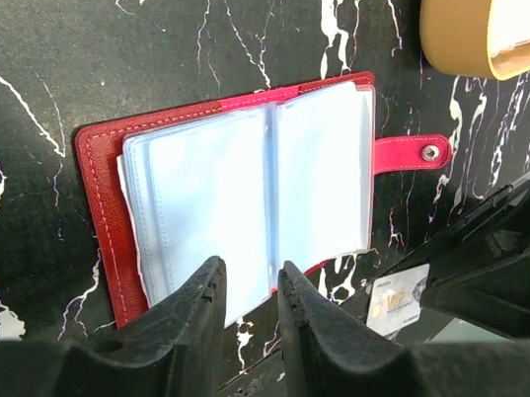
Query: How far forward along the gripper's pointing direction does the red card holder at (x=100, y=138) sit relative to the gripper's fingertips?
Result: About 0.027 m.
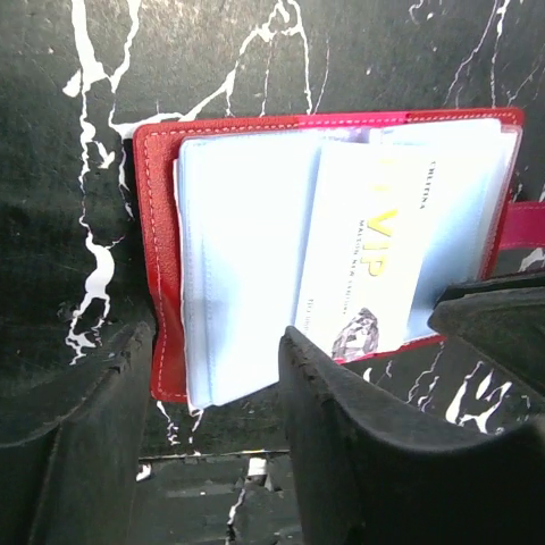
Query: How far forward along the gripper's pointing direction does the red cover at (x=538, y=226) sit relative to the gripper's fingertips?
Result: About 0.069 m.
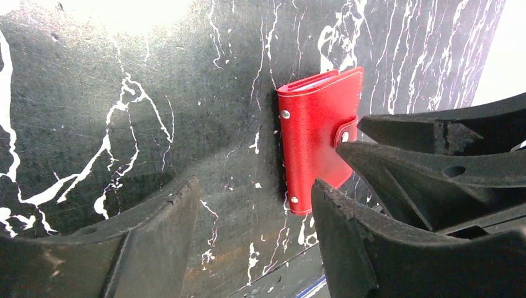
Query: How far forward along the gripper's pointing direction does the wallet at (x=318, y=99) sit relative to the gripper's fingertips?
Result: About 0.063 m.
